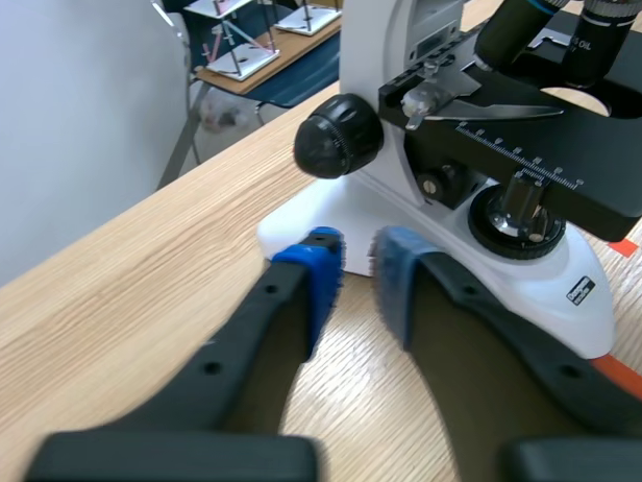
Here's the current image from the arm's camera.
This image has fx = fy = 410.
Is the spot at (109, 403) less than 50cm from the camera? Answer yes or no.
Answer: yes
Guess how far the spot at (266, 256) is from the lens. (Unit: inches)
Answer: Estimated at 14.8in.
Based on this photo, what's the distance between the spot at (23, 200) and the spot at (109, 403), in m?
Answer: approx 0.814m
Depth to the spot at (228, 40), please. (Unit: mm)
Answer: Approximately 1136mm.
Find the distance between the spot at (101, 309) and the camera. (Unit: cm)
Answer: 37.7cm from the camera.
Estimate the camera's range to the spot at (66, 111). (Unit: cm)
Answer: Roughly 103.0cm.
